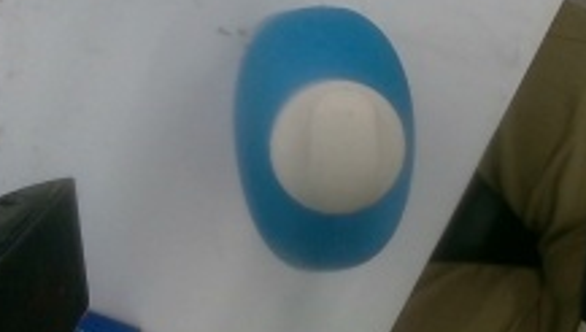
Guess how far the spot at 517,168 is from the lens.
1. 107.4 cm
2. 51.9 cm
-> 2
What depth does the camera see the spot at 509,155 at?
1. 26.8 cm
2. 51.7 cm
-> 2
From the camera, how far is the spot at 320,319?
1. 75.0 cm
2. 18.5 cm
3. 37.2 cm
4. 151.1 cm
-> 3
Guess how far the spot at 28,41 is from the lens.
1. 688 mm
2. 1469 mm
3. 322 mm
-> 3
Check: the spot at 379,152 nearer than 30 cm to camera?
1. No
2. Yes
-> 2
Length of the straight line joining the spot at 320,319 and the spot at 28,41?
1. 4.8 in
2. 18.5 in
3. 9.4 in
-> 3
